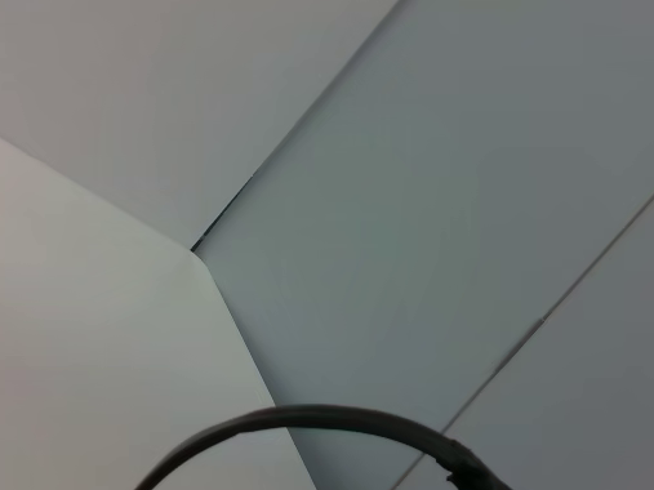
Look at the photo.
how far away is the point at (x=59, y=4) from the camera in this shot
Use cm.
roughly 67.3 centimeters
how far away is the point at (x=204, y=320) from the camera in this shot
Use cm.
roughly 69.6 centimeters
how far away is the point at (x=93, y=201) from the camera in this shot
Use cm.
roughly 74.8 centimeters
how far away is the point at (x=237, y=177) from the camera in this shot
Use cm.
roughly 81.7 centimeters
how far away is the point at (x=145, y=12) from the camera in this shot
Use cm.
roughly 70.0 centimeters
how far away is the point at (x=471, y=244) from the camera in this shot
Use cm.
roughly 59.0 centimeters
